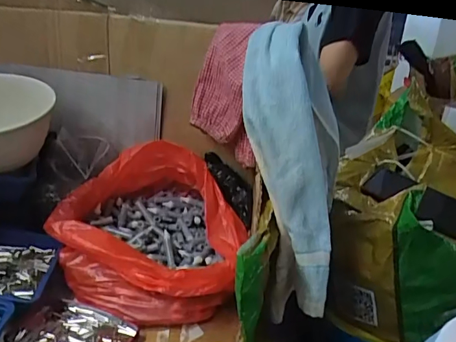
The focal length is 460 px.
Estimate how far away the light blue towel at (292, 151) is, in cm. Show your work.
Edges: (265, 23), (323, 314)
True size ≈ 36.2 cm
Size in the image = sqrt((323 - 265)^2 + (314 - 23)^2) = 297 px
Distance from the camera = focal length * true size / size in the image = 460 * 36.2 / 297 = 56.1 cm
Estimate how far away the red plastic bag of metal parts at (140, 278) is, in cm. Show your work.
Edges: (107, 165), (205, 320)
True size ≈ 23.1 cm
Size in the image = sqrt((205 - 107)^2 + (320 - 165)^2) = 183 px
Distance from the camera = focal length * true size / size in the image = 460 * 23.1 / 183 = 58.1 cm
